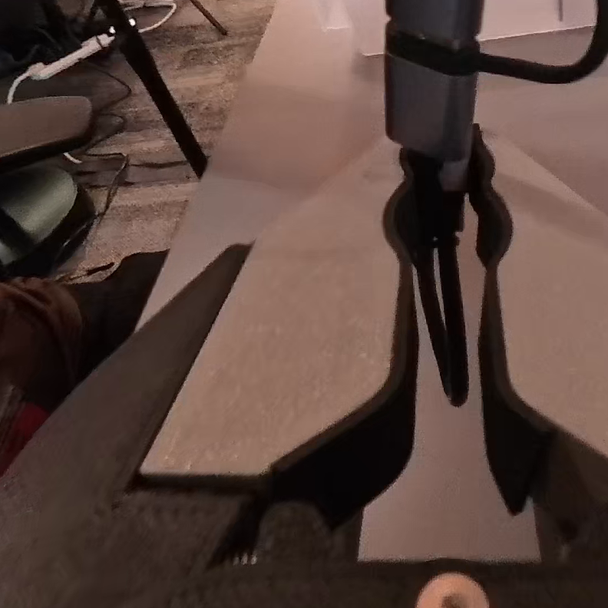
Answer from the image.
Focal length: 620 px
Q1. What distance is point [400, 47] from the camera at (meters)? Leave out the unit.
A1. 0.093

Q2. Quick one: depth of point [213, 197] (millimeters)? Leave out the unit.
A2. 356

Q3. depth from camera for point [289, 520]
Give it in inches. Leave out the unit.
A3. 2.6

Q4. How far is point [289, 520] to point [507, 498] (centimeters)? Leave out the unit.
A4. 3.1

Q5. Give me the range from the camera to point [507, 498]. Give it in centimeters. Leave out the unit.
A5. 8.0

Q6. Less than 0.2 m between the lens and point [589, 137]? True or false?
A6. false

